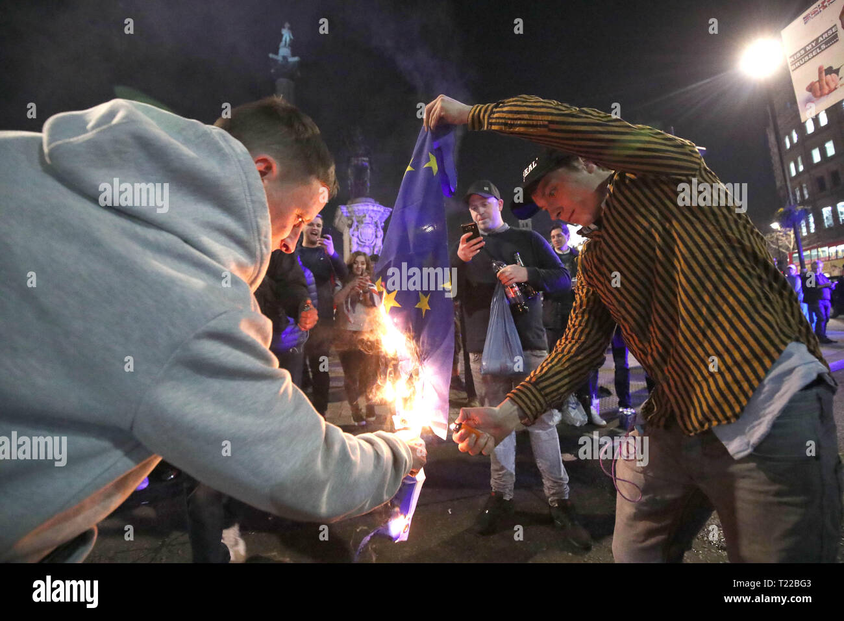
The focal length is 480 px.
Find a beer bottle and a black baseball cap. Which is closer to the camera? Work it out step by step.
Beer bottle: at (511, 291), depth ≈ 235.2 cm
Black baseball cap: at (534, 179), depth ≈ 147.0 cm
Depths: 147.0 < 235.2
Answer: black baseball cap
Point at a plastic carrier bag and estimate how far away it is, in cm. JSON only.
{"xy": [501, 340], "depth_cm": 233.6}
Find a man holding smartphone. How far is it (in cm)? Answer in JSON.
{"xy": [530, 340], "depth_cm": 241.2}
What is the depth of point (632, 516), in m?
1.41
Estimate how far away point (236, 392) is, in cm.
88.4
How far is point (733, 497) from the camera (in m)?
1.22
